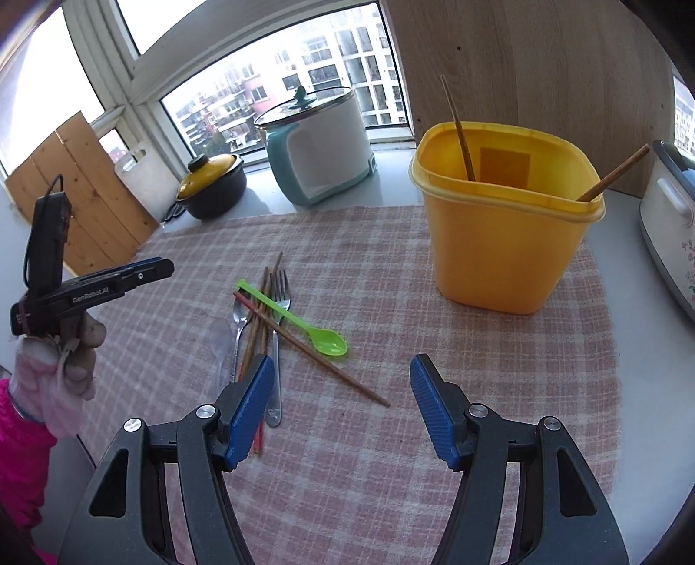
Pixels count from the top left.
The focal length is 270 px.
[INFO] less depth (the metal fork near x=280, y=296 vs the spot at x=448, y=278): the spot at x=448, y=278
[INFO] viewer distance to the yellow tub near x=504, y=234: 0.15 m
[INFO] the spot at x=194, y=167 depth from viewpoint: 0.44 m
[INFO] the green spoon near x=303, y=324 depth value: 0.27 m
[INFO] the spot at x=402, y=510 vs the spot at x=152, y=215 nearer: the spot at x=402, y=510
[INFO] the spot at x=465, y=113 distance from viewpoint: 0.31 m
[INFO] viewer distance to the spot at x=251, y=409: 0.08 m
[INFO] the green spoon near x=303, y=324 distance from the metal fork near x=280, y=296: 0.06 m
